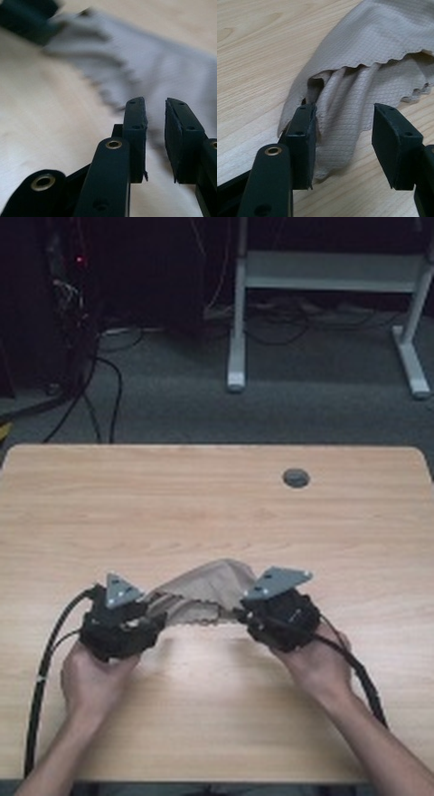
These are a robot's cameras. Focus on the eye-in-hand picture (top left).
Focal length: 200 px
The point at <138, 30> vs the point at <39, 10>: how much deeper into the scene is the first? 42 millimetres
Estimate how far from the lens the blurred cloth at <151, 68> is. 189 millimetres
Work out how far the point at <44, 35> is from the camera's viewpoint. 165 millimetres
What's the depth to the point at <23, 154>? 158 millimetres
